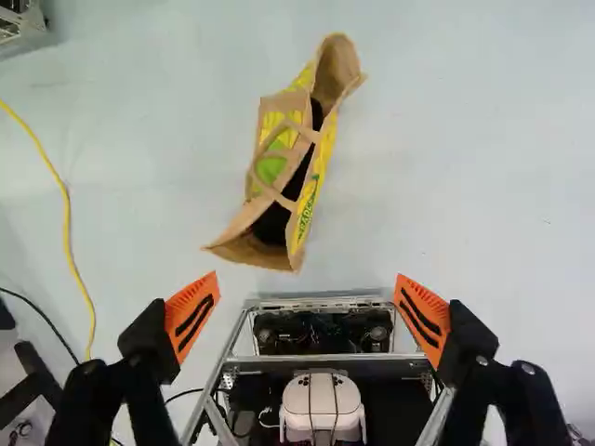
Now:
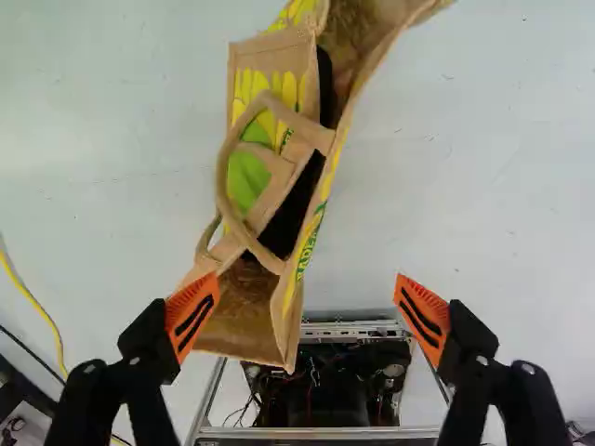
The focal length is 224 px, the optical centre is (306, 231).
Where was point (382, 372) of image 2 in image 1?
[369, 335]
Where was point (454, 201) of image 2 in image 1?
[412, 196]
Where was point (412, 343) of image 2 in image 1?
[394, 313]
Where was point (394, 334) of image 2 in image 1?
[378, 305]
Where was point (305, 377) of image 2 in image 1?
[306, 340]
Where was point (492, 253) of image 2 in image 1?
[449, 238]
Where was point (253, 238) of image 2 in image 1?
[278, 193]
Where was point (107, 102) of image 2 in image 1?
[179, 130]
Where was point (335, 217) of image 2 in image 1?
[328, 210]
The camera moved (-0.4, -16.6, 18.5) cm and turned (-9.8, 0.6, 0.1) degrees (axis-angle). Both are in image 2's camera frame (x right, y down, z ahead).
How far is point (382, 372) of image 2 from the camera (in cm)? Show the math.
Same point in image 1: (369, 335)
Lens distortion: small
Without the rotation = (369, 335) rotated by (9.8, -0.6, -0.1) degrees = (363, 291)
Disparity in y = 291 − 372 = -81 px
Pixels from centre = 291 − 231 = 60 px
Depth = (focal length × move down − pixels from centre × move ahead) / disparity = (224 × (-16.6) − 60 × 18.5) / (-81) = (-3718.4 − 1110) / (-81) = -4828.4 / (-81) = 59.6 cm
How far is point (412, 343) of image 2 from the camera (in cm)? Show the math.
Same point in image 1: (394, 313)
Lens distortion: small
Without the rotation = (394, 313) rotated by (9.8, -0.6, -0.1) degrees = (387, 271)
Disparity in y = 271 − 343 = -72 px
Pixels from centre = 271 − 231 = 40 px
Depth = (focal length × move down − pixels from centre × move ahead) / disparity = (224 × (-16.6) − 40 × 18.5) / (-72) = (-3718.4 − 740) / (-72) = -4458.4 / (-72) = 61.9 cm
